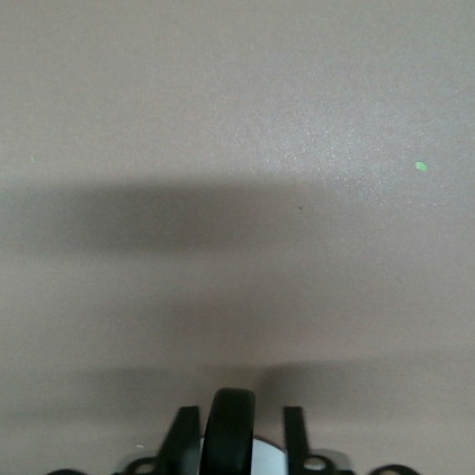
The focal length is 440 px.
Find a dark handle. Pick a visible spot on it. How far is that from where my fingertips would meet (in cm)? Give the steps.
Where the fingertips would meet: at (240, 430), depth ≈ 16.4 cm
Dark handle: at (231, 445), depth ≈ 14.9 cm
Forward = object depth - fingertip depth = 14.9 - 16.4 = -1.5 cm
Right of the fingertips ≈ -0.2 cm
Down from the fingertips ≈ 0.0 cm
Straight-line distance = sqrt(forward^2 + right^2 + down^2) = sqrt((-1.5)^2 + (-0.2)^2 + 0.0^2) = 1.5 cm
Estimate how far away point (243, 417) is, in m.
0.159
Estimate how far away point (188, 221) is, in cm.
19.2
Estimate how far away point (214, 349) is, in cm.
20.3
